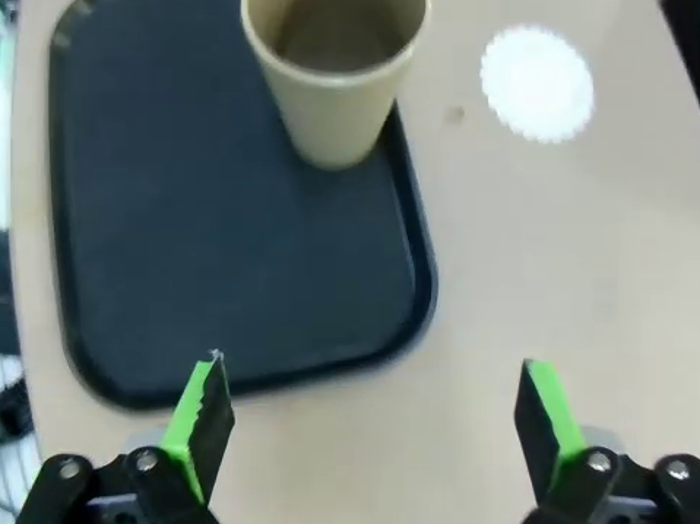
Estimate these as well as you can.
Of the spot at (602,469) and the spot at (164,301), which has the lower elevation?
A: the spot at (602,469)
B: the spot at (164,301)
B
